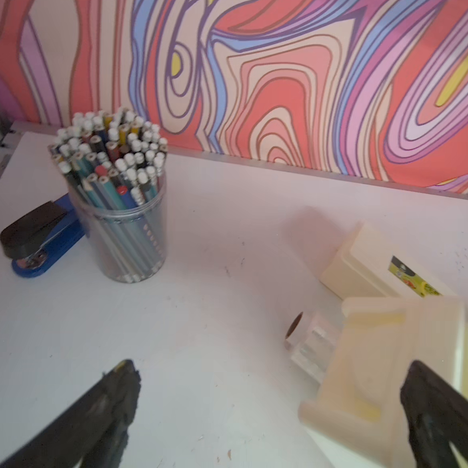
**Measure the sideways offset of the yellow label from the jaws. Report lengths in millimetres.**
right: 213 millimeters

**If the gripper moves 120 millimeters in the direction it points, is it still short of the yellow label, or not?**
yes

